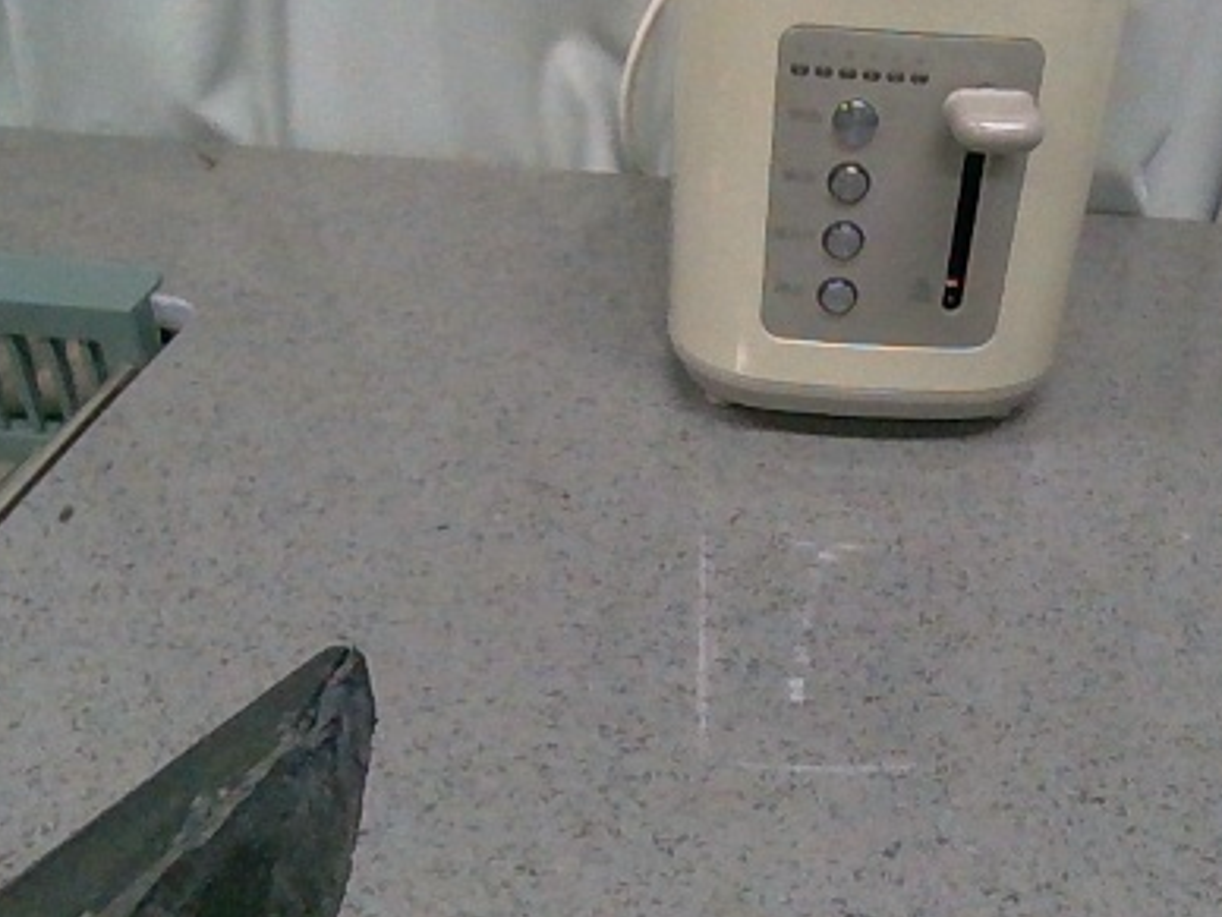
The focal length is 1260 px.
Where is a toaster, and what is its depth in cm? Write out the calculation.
Pixel: (902, 1)
Edges: (674, 109), (1098, 137)
Size in pixels = √((1098 - 674)² + (137 - 109)²) = 425 px
Physical size ≈ 14.5 cm
Depth = focal length · physical size / size in pixels = 1260 · 14.5 / 425 = 43.0 cm
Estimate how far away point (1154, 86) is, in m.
0.661
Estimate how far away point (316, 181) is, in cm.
67.8
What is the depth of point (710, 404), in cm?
50.1
